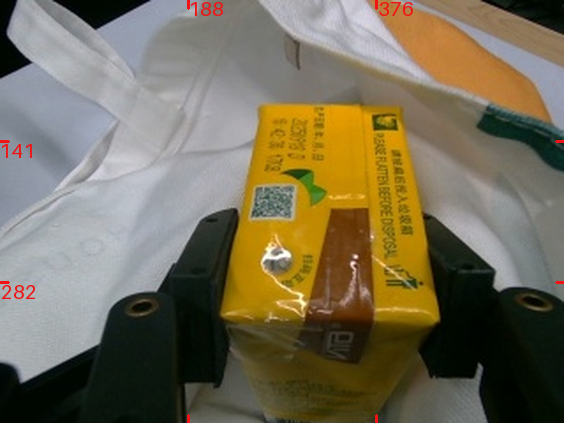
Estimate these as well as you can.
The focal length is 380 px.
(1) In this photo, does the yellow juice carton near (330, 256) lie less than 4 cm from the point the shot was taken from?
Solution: no
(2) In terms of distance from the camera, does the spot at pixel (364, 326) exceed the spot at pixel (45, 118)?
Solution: no
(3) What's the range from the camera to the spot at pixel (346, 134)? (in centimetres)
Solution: 10.5 cm
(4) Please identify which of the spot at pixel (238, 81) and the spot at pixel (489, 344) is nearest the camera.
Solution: the spot at pixel (489, 344)
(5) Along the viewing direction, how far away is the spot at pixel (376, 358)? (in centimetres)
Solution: 8.0 cm
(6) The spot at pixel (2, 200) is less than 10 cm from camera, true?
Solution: no
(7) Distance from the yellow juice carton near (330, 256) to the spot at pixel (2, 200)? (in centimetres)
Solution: 22.6 cm
